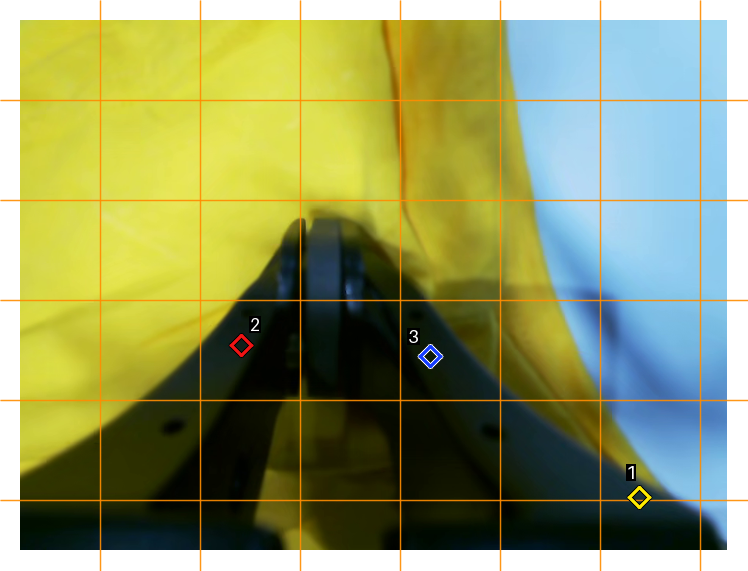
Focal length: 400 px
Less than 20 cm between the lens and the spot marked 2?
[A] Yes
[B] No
[A]

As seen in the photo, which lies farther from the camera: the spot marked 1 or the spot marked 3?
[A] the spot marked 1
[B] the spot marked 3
[B]

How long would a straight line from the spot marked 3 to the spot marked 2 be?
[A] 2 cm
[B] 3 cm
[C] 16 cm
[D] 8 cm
[B]

